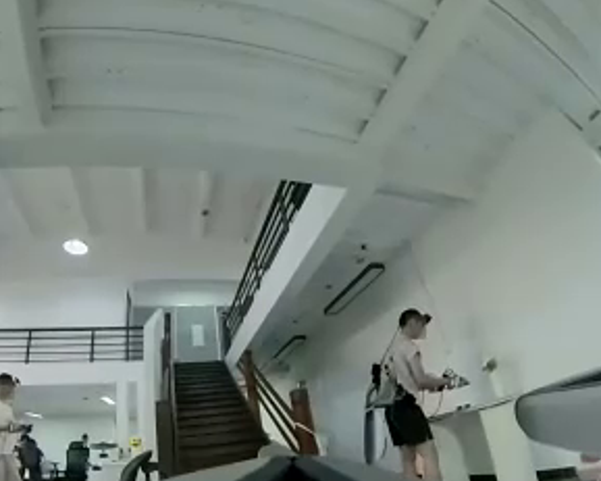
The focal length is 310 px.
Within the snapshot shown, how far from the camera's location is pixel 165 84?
63.65 inches

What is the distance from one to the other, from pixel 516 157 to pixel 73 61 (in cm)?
308.3

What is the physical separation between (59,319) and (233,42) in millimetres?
5695

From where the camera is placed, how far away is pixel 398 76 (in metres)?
1.83

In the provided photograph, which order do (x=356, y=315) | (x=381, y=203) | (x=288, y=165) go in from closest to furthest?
(x=288, y=165) → (x=381, y=203) → (x=356, y=315)

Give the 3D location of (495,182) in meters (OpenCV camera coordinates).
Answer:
(1.674, -0.549, 2.510)

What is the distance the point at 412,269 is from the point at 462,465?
2036mm

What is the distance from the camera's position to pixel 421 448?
201.7cm

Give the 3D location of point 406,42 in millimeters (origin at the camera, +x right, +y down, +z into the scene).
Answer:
(605, -1151, 1675)

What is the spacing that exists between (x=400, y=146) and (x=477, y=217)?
101.9 centimetres

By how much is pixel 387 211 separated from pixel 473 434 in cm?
222.1

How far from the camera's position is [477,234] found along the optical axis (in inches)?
104.52

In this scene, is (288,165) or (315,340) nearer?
(288,165)

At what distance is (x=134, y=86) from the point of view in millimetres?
1572

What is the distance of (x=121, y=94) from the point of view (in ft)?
5.19

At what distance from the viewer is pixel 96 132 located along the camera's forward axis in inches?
58.55

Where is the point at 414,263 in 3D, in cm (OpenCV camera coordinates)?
(126.1, 22.8, 335.9)

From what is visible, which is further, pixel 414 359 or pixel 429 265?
pixel 429 265

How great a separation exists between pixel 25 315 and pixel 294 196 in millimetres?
5347

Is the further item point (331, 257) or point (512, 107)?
point (331, 257)

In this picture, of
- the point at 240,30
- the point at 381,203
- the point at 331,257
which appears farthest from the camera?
the point at 331,257

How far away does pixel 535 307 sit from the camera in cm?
206.0

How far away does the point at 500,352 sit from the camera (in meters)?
2.27
